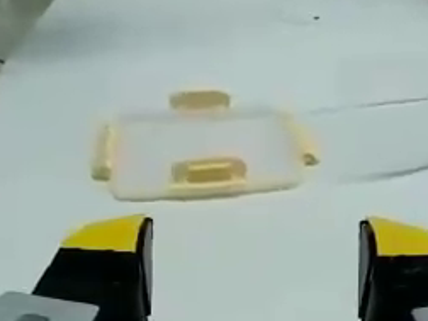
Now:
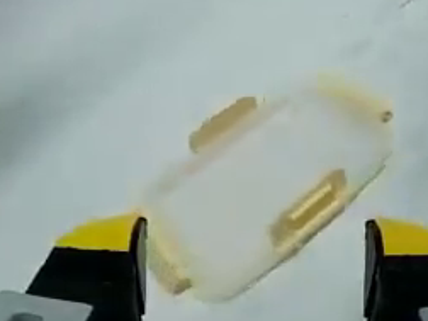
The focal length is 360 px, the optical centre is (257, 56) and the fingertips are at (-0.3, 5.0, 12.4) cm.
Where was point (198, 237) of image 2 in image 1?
[129, 155]
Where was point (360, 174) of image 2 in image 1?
[263, 183]
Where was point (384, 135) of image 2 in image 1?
[300, 171]
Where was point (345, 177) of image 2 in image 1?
[246, 172]
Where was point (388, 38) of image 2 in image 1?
[350, 116]
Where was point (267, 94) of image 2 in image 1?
[240, 103]
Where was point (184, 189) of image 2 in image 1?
[143, 125]
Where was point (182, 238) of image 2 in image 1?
[121, 149]
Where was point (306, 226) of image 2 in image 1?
[199, 185]
